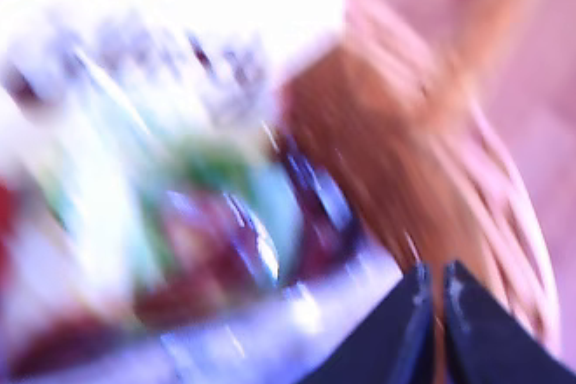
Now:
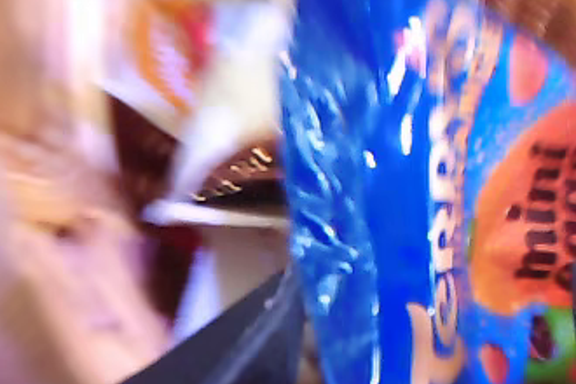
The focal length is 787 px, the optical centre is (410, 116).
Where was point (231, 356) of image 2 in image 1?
on the gripper
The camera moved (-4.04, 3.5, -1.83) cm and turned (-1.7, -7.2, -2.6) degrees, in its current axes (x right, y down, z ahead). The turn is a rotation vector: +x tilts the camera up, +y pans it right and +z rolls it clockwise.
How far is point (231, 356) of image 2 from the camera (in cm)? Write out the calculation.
Same point in image 1: it moves with the camera, so can't triangulate
Depth ≈ 9.8 cm
